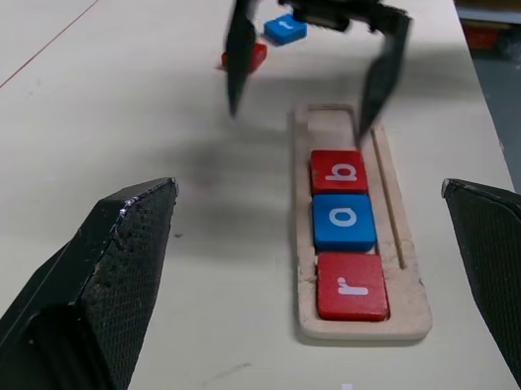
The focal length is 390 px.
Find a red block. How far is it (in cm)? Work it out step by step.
Position in the image: (351, 283)
Edge pixels: (317, 287), (384, 287)
Span in the image = 384 - 317 = 67 px
Real span: about 3.1 cm
Distance = focal length * real span / span in the image = 390 * 3.1 / 67 = 18.0 cm
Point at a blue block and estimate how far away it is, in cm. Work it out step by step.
Position in the image: (342, 217)
Edge pixels: (313, 222), (373, 222)
Span in the image = 373 - 313 = 60 px
Real span: about 3.1 cm
Distance = focal length * real span / span in the image = 390 * 3.1 / 60 = 20.1 cm
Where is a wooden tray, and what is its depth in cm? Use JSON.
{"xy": [320, 127], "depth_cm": 26.8}
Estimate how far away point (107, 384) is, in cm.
6.6
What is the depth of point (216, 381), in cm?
16.0
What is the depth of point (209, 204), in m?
0.225
